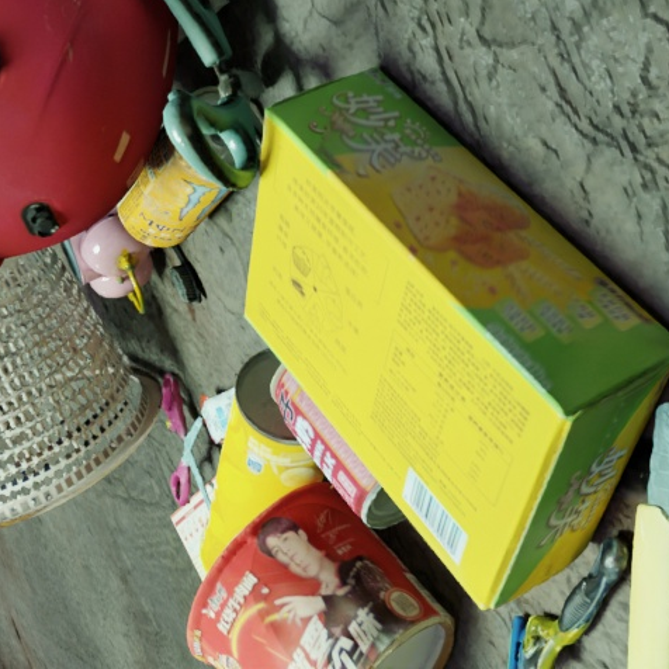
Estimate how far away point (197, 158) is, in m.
0.779
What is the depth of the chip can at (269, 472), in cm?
84.8
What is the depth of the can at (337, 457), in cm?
70.7
